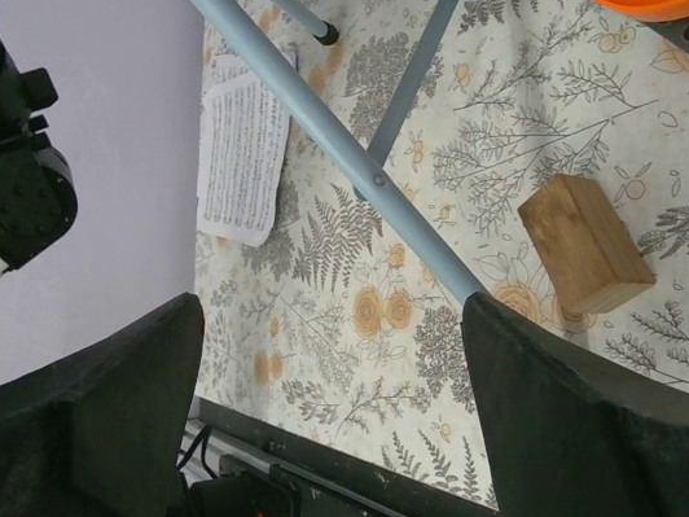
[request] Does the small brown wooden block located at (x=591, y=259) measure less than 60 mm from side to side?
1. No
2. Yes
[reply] 2
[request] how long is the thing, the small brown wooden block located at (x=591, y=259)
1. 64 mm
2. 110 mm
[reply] 1
